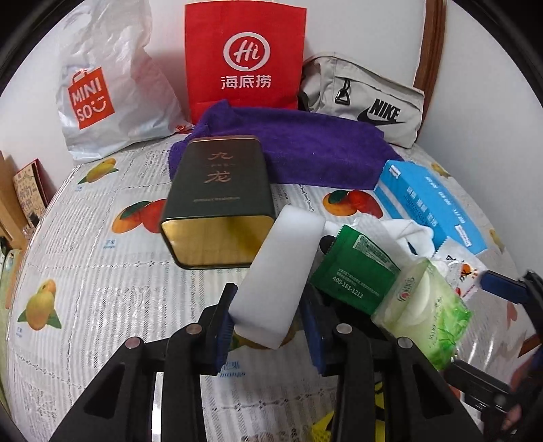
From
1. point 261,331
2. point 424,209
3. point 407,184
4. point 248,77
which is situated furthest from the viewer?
point 248,77

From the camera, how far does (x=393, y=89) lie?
0.341 metres

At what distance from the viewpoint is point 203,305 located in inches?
5.87

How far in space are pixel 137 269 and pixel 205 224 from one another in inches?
3.62

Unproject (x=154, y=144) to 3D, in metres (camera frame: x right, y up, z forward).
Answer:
(-0.207, 0.166, 0.312)

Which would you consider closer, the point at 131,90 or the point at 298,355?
the point at 298,355

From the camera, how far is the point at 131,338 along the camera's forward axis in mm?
66

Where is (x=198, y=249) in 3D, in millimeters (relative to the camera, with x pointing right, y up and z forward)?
(-52, -10, 149)

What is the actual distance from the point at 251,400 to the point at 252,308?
0.076m

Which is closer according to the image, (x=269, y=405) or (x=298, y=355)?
(x=269, y=405)

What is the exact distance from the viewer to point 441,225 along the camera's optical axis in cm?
15.4

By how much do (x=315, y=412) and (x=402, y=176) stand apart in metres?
0.248

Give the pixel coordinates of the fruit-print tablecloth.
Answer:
(85, 272)

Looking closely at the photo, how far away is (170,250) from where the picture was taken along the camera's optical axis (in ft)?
0.482

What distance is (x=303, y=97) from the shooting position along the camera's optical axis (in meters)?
0.394

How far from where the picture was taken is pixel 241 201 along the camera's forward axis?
0.439 feet

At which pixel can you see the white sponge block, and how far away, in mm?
(278, 272), 104 mm

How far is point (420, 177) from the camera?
198 mm

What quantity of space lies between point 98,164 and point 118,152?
44 millimetres
